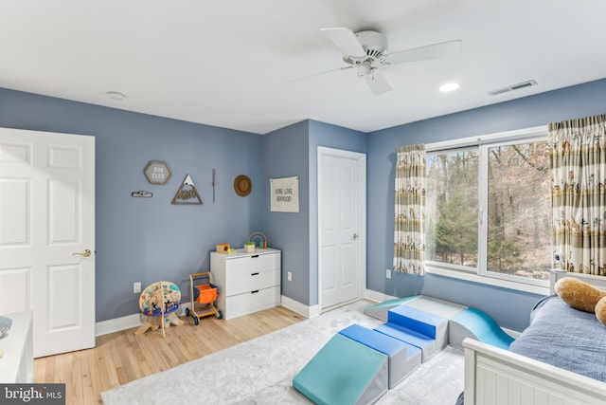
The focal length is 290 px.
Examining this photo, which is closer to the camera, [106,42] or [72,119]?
[106,42]

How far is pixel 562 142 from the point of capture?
103 inches

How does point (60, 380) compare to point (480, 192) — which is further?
point (480, 192)

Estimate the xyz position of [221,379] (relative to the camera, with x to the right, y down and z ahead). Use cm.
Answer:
(-66, 143, 236)

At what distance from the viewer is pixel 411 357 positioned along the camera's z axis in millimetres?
2451

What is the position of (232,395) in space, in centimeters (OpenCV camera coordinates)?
(-52, 143, 218)

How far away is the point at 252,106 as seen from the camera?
3.19 m

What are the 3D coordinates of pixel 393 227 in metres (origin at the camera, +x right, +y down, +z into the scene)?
(1.23, 0.34, 4.00)

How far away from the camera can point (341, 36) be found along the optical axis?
1525 mm

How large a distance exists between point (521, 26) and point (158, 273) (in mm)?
4001

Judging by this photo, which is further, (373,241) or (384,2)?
(373,241)

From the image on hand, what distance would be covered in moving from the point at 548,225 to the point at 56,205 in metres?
4.70

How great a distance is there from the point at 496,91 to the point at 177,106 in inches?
126

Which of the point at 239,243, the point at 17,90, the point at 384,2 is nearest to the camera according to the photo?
the point at 384,2

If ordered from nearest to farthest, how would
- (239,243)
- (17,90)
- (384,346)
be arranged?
(384,346) → (17,90) → (239,243)

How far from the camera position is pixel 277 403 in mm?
2084

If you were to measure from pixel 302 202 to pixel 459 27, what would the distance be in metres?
2.43

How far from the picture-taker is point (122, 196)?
130 inches

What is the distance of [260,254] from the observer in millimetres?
3883

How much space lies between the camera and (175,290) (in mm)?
3344

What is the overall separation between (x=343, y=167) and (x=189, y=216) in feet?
7.05

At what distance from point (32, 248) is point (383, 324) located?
3.44 metres

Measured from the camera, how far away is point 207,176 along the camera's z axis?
396 centimetres
